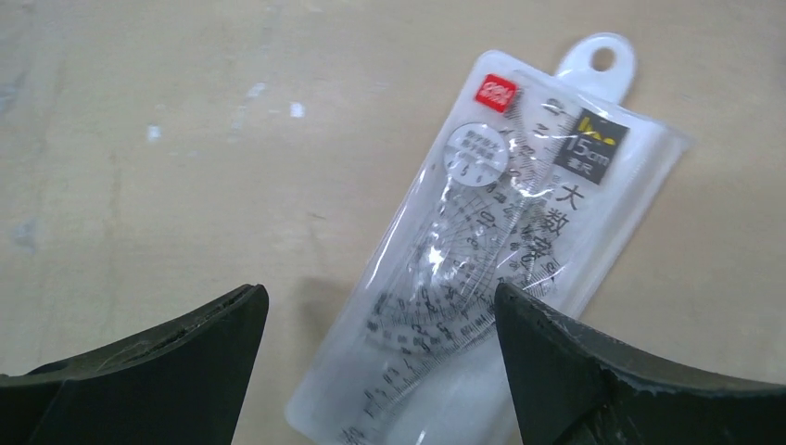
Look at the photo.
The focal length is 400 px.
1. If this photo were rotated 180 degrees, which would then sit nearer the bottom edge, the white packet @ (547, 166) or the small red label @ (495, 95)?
the small red label
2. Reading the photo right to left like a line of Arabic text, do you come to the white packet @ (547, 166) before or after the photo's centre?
before
